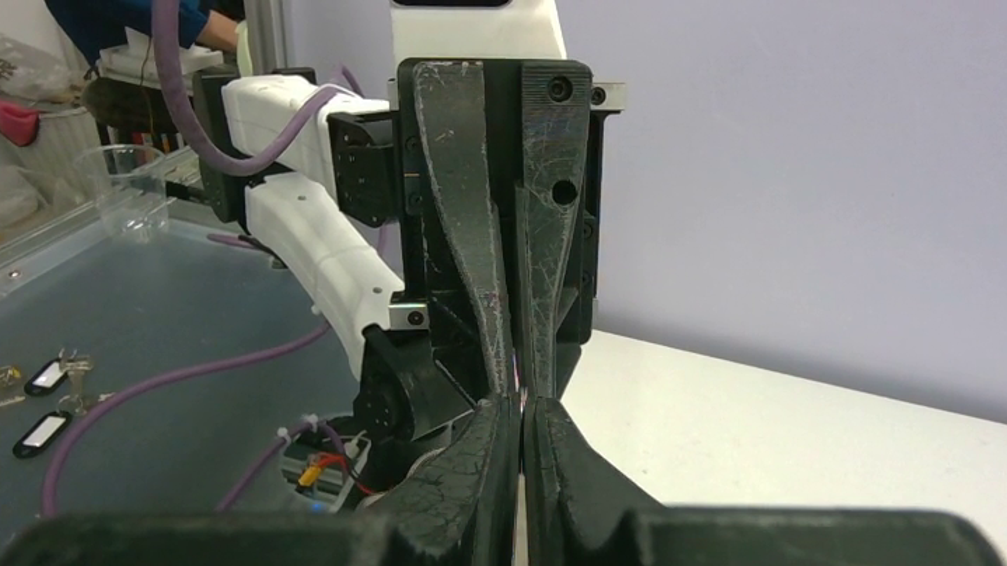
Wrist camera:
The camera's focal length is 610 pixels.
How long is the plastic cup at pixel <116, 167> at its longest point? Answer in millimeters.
107 millimeters.
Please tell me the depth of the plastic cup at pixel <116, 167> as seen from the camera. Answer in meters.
0.706 meters.
